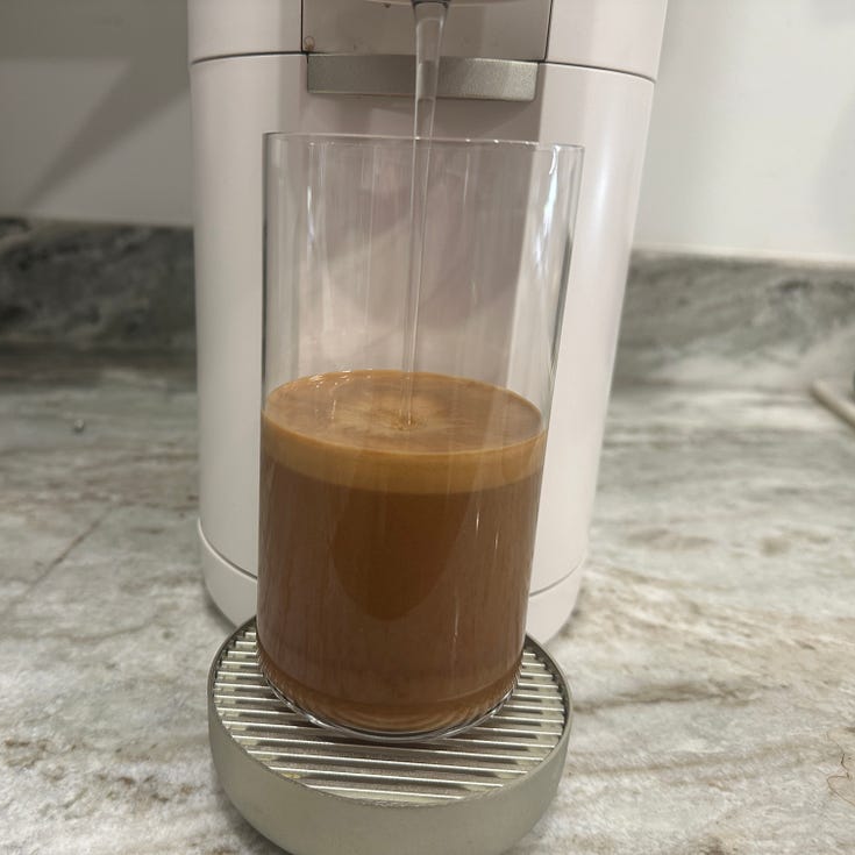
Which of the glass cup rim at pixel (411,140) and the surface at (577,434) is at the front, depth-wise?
The glass cup rim at pixel (411,140).
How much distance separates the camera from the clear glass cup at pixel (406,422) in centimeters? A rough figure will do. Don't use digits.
Twenty-seven centimetres.
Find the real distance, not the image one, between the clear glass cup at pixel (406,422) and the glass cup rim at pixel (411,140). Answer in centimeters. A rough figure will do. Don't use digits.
Six centimetres.
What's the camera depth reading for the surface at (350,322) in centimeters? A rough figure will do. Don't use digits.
Thirty centimetres.
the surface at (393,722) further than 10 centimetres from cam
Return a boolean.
True
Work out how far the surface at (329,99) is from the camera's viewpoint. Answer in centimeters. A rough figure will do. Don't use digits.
Thirty centimetres.
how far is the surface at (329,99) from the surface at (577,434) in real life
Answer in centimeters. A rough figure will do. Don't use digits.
Twelve centimetres.
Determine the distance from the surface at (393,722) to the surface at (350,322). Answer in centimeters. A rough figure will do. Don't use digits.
Ten centimetres.
